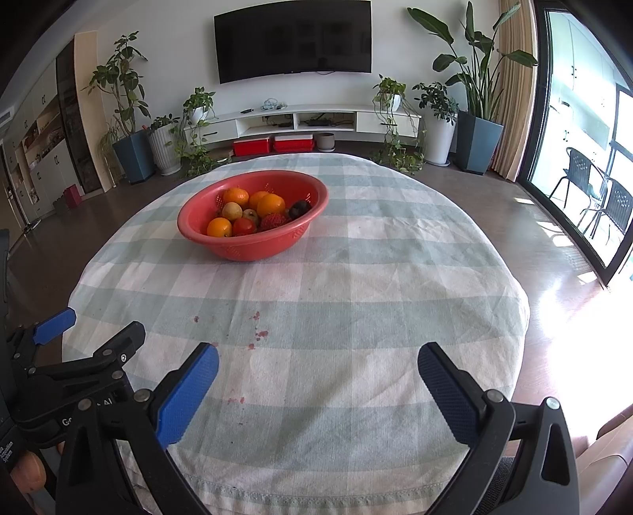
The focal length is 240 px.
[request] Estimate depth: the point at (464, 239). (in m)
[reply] I'd say 0.313 m.
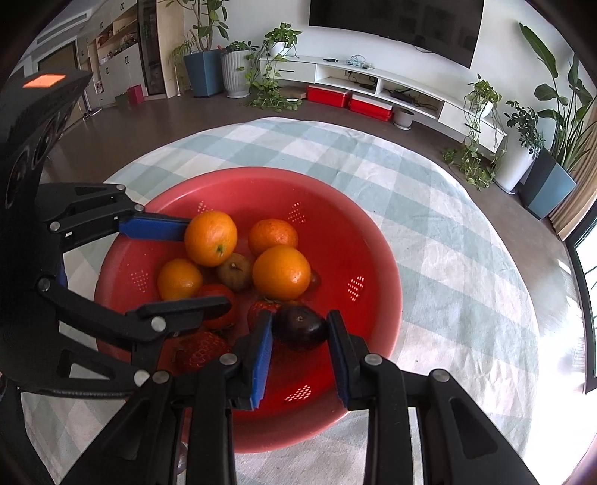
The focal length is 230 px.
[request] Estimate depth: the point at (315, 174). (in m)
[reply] I'd say 0.271 m.
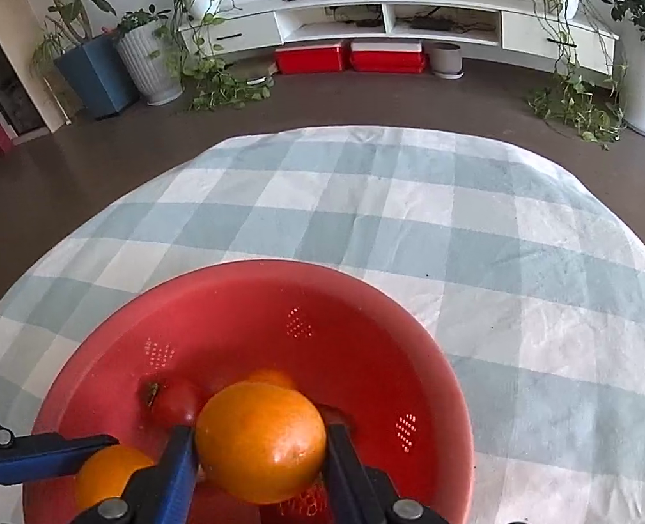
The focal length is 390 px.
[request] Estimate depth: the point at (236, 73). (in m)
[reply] I'd say 1.915 m.
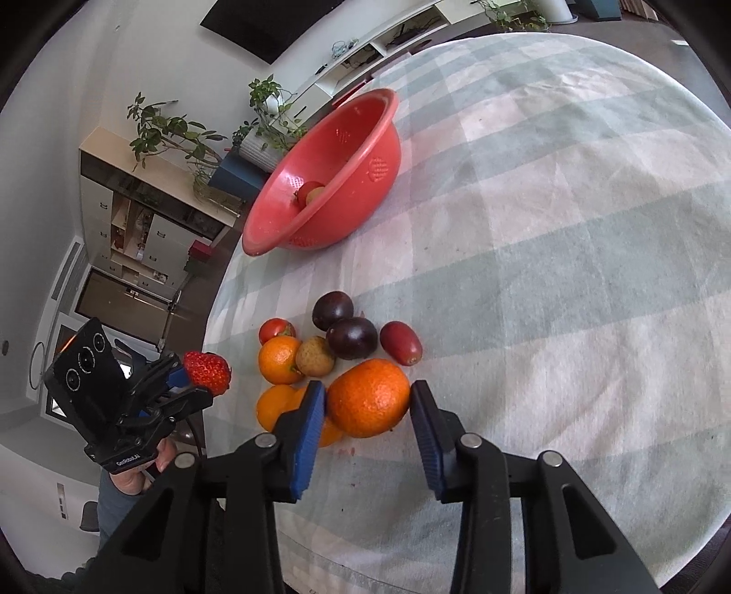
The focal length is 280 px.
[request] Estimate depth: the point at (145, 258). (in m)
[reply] I'd say 3.127 m.
